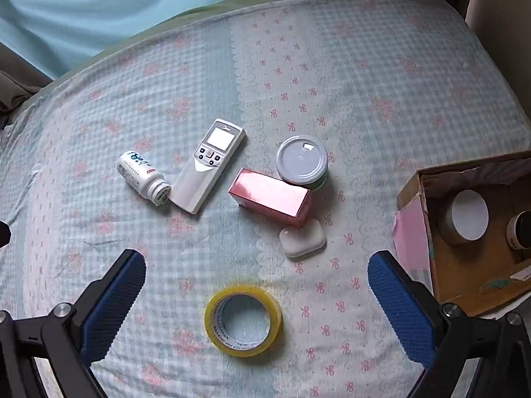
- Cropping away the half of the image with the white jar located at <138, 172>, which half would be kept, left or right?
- Right
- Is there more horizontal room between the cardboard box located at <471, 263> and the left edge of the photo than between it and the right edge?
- Yes
